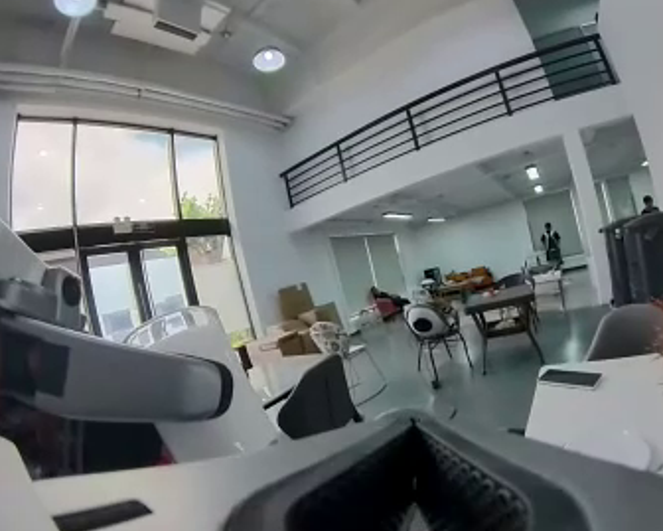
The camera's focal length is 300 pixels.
Input: Say the depth of the surface at x=346, y=99. A rough figure will do.
Output: Approx. 5.2 m
Input: At what distance from the camera does the surface at x=474, y=141 appear? A rough figure will do.
Output: Approx. 3.7 m
Input: In this image, is the surface at x=261, y=352 over 8.2 m away from the camera? Reply YES or NO.
Output: NO
Input: Is the surface at x=227, y=273 less than 2 m out from the lens? Reply YES or NO.
Output: NO
Input: At what distance from the camera does the surface at x=257, y=72 appear? A rough figure will do.
Output: Approx. 5.9 m
